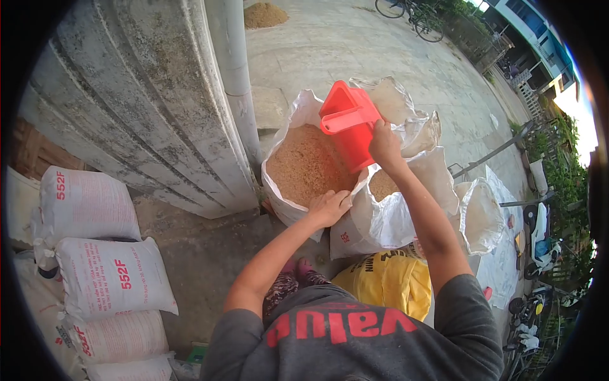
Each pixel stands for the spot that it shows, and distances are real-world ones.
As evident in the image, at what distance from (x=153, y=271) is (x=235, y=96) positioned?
1.162 metres

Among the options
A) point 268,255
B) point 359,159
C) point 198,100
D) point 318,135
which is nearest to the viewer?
point 198,100

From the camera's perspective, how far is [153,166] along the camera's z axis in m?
0.362

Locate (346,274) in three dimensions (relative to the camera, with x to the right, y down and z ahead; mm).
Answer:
(268, 517, 1180)

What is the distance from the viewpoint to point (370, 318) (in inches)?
9.39

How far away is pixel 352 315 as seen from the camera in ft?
0.817

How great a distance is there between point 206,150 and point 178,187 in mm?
237

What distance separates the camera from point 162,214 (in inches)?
44.14

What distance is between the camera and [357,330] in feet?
0.702

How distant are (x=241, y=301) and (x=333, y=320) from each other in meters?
0.151

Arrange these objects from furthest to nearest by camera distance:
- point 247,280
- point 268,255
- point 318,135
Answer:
point 318,135
point 268,255
point 247,280

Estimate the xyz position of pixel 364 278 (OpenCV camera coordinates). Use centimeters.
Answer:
(32.9, 46.6, 98.2)

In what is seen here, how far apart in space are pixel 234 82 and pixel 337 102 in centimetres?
29.8

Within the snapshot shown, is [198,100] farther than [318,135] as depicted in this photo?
No

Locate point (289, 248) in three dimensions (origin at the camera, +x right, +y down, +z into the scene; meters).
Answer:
(-0.033, 0.108, 0.380)

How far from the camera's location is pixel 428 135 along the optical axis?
2.434ft

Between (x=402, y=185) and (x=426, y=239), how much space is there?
0.386 ft

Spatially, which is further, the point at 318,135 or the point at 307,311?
the point at 318,135

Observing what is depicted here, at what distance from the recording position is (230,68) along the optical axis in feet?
0.929

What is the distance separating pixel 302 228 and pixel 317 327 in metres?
0.215

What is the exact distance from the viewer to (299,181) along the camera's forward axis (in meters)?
0.677

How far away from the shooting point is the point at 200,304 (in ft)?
3.537

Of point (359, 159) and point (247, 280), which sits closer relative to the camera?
point (247, 280)
